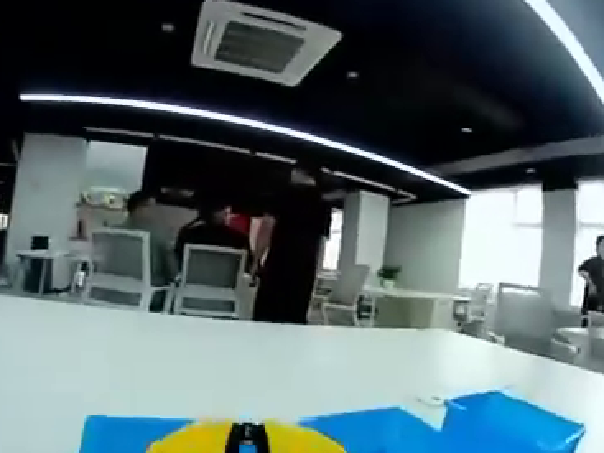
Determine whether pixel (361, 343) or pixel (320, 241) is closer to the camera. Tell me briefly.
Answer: In the depth comparison of pixel (361, 343) and pixel (320, 241), the closer one is pixel (361, 343).
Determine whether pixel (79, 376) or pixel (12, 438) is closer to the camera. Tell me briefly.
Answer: In the depth comparison of pixel (79, 376) and pixel (12, 438), the closer one is pixel (12, 438).
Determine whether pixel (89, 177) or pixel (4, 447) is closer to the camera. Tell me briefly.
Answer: In the depth comparison of pixel (89, 177) and pixel (4, 447), the closer one is pixel (4, 447).
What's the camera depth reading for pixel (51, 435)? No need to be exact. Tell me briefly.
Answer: Along the camera's viewing axis, pixel (51, 435) is 0.21 m out.
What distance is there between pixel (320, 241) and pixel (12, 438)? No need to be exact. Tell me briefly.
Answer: The distance of pixel (320, 241) from pixel (12, 438) is about 2.22 m.
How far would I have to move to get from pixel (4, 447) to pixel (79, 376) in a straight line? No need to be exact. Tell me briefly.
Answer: Measured in 3D, the distance from pixel (4, 447) to pixel (79, 376) is 0.20 m.
